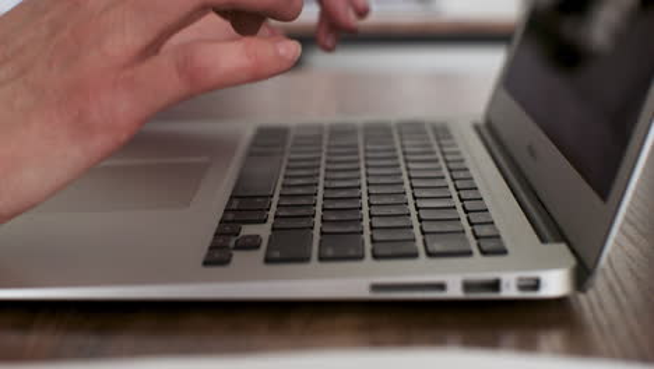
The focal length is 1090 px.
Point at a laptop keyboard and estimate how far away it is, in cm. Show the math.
Location: (354, 197)
Edge pixels: (231, 197), (480, 194)
Size in the image = √((480 - 231)² + (197 - 194)²) = 249 px
Real size ≈ 10.2 cm
Depth = focal length · real size / size in the image = 1090 · 10.2 / 249 = 44.7 cm
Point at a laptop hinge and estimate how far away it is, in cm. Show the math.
Location: (520, 187)
Edge pixels: (480, 125), (555, 242)
Size in the image = √((555 - 480)² + (242 - 125)²) = 139 px
Real size ≈ 5.7 cm
Depth = focal length · real size / size in the image = 1090 · 5.7 / 139 = 44.7 cm
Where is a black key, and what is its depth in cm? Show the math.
Location: (257, 176)
Edge pixels: (235, 196), (281, 157)
Size in the image = √((281 - 235)² + (196 - 157)²) = 60 px
Real size ≈ 2.7 cm
Depth = focal length · real size / size in the image = 1090 · 2.7 / 60 = 49.0 cm
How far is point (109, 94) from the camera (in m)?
0.398
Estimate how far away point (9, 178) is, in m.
0.408
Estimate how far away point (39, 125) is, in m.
0.407
